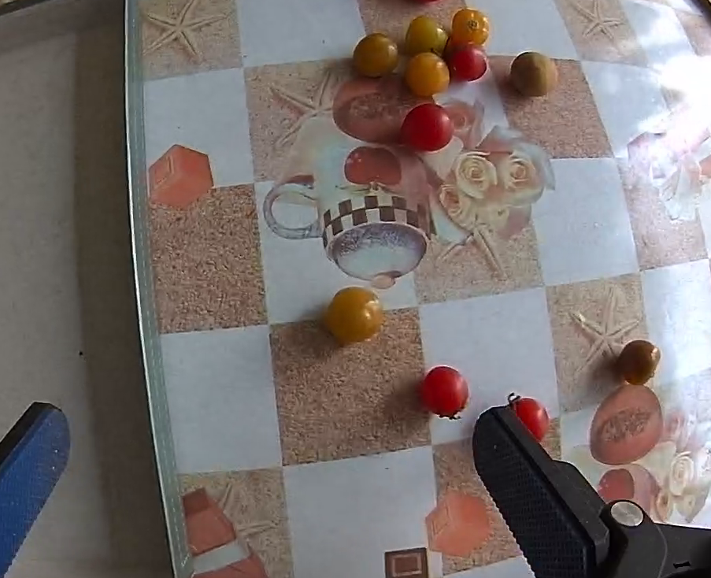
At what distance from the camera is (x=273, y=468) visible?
0.645 feet

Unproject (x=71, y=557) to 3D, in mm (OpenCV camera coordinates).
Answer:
(-123, 127, 170)

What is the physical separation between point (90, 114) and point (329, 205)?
12.8cm

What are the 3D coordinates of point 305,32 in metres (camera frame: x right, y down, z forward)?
(-0.022, -0.133, 0.228)

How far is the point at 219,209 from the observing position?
0.685 feet

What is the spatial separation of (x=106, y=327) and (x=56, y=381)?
35mm

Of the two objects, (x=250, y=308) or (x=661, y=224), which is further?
(x=661, y=224)

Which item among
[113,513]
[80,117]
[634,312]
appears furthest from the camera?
[634,312]

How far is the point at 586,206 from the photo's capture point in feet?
0.77

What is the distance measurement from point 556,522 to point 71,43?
11.40 inches

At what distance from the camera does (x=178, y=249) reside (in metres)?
0.20

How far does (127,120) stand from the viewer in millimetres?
177

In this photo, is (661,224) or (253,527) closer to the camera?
(253,527)

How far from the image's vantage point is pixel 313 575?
19.0 cm

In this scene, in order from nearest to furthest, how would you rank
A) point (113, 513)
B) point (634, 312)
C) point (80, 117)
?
point (113, 513) < point (80, 117) < point (634, 312)

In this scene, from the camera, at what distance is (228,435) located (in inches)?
7.72

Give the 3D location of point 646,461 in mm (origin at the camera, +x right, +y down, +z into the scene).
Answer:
(162, 93, 218)

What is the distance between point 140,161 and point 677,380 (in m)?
0.30

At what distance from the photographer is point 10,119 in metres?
0.20

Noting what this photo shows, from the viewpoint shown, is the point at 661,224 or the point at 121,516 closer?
the point at 121,516

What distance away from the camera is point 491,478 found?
0.10 m

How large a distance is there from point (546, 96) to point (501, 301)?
0.12 m

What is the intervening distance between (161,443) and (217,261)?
8.2cm
